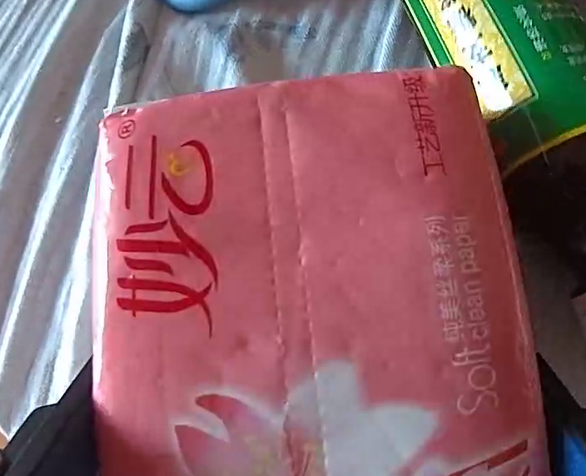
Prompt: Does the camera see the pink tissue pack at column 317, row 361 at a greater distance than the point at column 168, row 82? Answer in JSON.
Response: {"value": false}

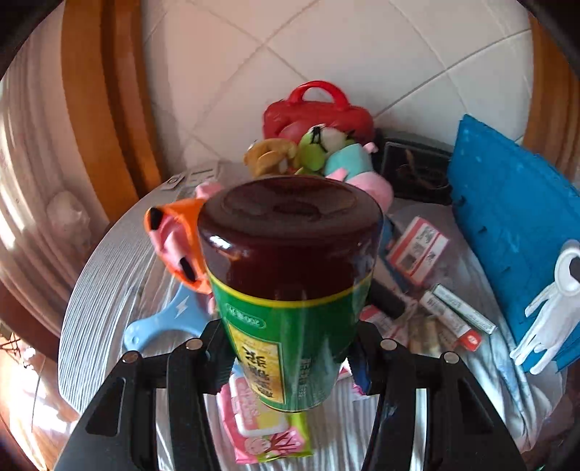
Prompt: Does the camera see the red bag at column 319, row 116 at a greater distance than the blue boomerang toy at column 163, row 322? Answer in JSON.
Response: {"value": true}

